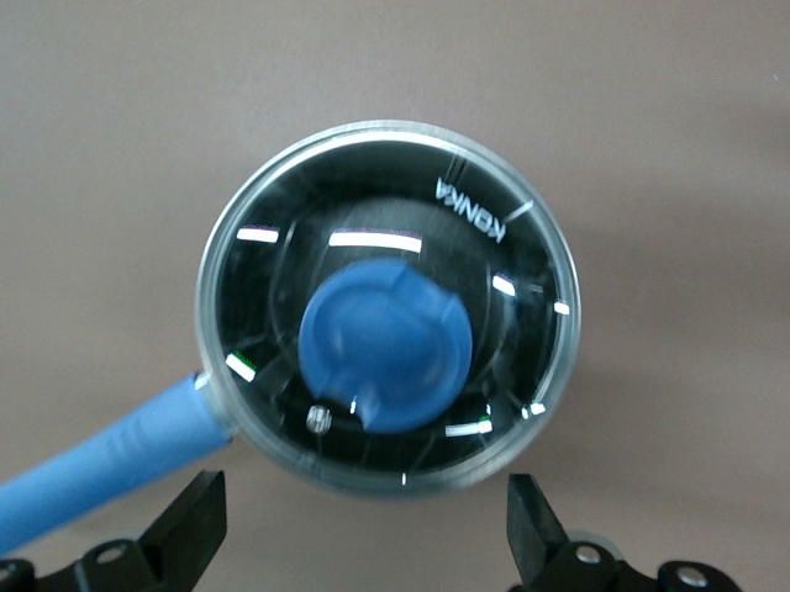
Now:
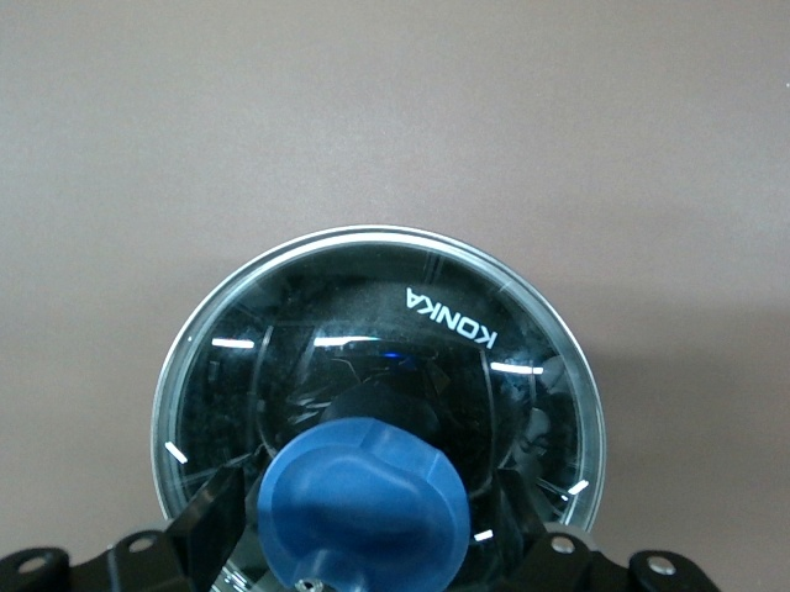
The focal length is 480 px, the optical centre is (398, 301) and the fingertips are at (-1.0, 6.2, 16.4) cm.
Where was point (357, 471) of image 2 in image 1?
[383, 309]
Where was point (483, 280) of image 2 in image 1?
[497, 184]
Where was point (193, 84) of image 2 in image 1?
out of view
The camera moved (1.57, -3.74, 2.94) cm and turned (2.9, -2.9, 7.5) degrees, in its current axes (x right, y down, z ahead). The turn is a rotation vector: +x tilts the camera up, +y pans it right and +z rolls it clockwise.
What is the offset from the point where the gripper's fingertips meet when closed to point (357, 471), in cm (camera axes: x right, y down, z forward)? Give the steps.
Match in image 1: (383, 309)
Lens distortion: small
Corrected for the turn = (383, 309) rotated by (-2.9, 2.9, -7.5) degrees = (410, 334)
Shift in y = 334 - 471 = -137 px
Pixels from centre = 334 - 301 = 33 px
Depth = (focal length * move down - pixels from centre * move ahead) / shift = (480 * (-3.74) - 33 * 2.94) / (-137) = (-1795.2 - 97.02) / (-137) = -1892.22 / (-137) = 13.8 cm
Right of the camera = (x - centre x) * depth / focal length = (357 - 398) * 13.8 / 480 = -1.2 cm
Down from the camera = (y - centre y) * depth / focal length = (471 - 301) * 13.8 / 480 = 4.9 cm
Offset = (right, down, depth) - fingertips = (-1.2, 4.9, 13.8) - (-1.0, 6.2, 16.4) = (-0.2, -1.3, -2.6) cm
Between the fingers? maybe
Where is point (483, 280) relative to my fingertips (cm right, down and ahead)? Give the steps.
Match in image 1: (497, 184)
Lens distortion: small
Corrected for the turn = (497, 184) rotated by (-2.9, 2.9, -7.5) degrees = (507, 195)
Shift in y = 195 - 280 = -85 px
Pixels from centre = 195 - 301 = -106 px
Depth = (focal length * move down - pixels from centre * move ahead) / shift = (480 * (-3.74) - (-106) * 2.94) / (-85) = (-1795.2 - (-311.64)) / (-85) = -1483.56 / (-85) = 17.5 cm
Right of the camera = (x - centre x) * depth / focal length = (483 - 398) * 17.5 / 480 = 3.1 cm
Down from the camera = (y - centre y) * depth / focal length = (280 - 301) * 17.5 / 480 = -0.8 cm
Offset = (right, down, depth) - fingertips = (3.1, -0.8, 17.5) - (-1.0, 6.2, 16.4) = (4.1, -7.0, 1.1) cm
Between the fingers? no
